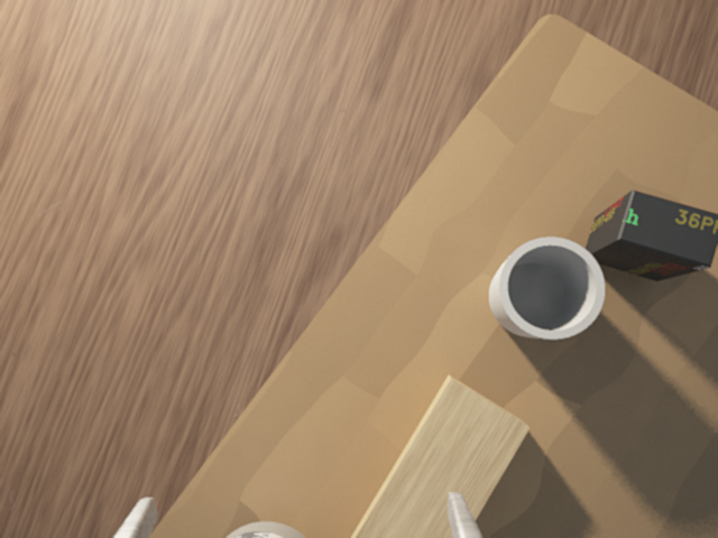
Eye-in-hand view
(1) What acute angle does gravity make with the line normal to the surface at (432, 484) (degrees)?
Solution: 0 degrees
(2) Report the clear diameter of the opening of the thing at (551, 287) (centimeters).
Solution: 3 cm
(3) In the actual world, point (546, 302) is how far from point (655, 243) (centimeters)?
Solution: 6 cm
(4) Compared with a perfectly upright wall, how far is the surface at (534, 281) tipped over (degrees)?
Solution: 90 degrees
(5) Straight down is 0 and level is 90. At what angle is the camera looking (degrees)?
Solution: 10 degrees
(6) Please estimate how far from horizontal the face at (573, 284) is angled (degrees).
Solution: 88 degrees
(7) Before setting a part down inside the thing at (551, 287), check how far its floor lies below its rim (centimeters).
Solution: 5 cm
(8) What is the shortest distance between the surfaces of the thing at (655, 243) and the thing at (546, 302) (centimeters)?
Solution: 1 cm
